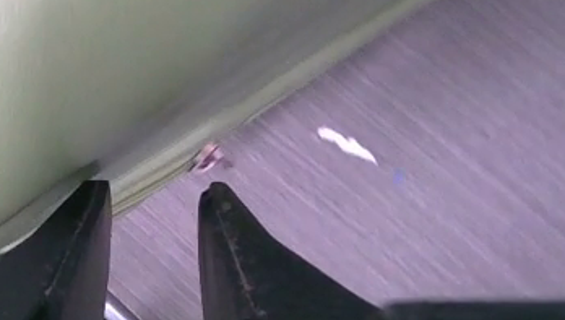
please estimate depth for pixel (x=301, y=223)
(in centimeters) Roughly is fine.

roughly 36 cm

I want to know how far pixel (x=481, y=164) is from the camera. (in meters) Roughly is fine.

roughly 0.33 m

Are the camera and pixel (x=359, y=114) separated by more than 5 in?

yes

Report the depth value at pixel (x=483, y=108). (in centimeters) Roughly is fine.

roughly 33 cm

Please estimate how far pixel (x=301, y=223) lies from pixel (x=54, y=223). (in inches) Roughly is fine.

roughly 10 in

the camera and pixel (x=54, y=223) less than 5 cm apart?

no

